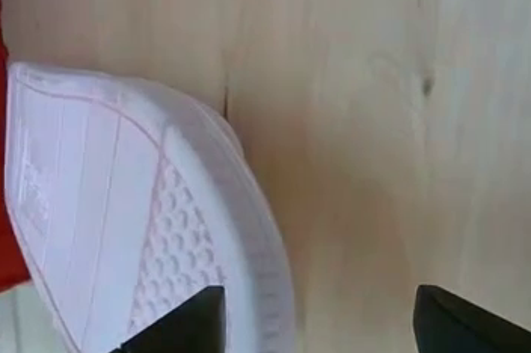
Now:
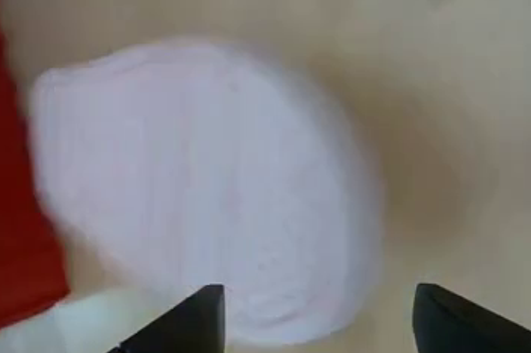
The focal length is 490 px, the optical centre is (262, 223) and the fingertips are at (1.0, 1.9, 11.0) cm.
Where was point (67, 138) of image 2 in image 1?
[24, 140]
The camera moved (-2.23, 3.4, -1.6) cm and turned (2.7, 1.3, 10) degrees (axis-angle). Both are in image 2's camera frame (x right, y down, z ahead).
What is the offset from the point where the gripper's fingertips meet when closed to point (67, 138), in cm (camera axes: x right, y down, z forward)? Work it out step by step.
In image 1: (24, 140)
Lens distortion: small
Corrected for the turn = (24, 140) rotated by (-2.7, -1.3, -10) degrees = (2, 206)
Parallax in y = 206 - 138 = 68 px
Pixels from centre = 206 - 223 = -17 px
Depth = (focal length * move down - pixels from centre * move ahead) / parallax = (490 * 3.4 - (-17) * (-1.6)) / 68 = (1666 - 27.2) / 68 = 1638.8 / 68 = 24.1 cm
Right of the camera = (x - centre x) * depth / focal length = (67 - 262) * 24.1 / 490 = -9.6 cm
Down from the camera = (y - centre y) * depth / focal length = (138 - 223) * 24.1 / 490 = -4.2 cm
From the fingertips = (right, down, depth) - fingertips = (-9.6, -4.2, 24.1) - (1.0, 1.9, 11.0) = (-10.6, -6.1, 13.1) cm
Would closing now pinch that exact spot? no
